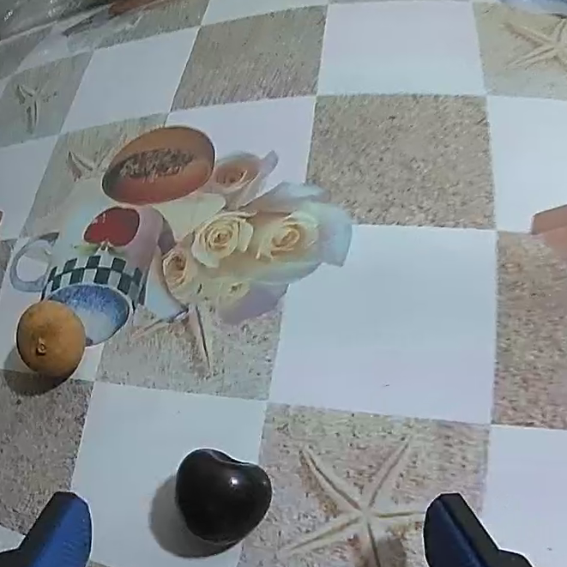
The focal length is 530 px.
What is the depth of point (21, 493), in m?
0.179
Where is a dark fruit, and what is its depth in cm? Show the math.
Location: (220, 493)
Edges: (176, 483), (264, 515)
Size in the image = sqrt((264 - 176)^2 + (515 - 483)^2) = 94 px
True size: about 2.5 cm
Depth = focal length * true size / size in the image = 530 * 2.5 / 94 = 14.1 cm
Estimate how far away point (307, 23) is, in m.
0.202
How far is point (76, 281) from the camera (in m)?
0.199
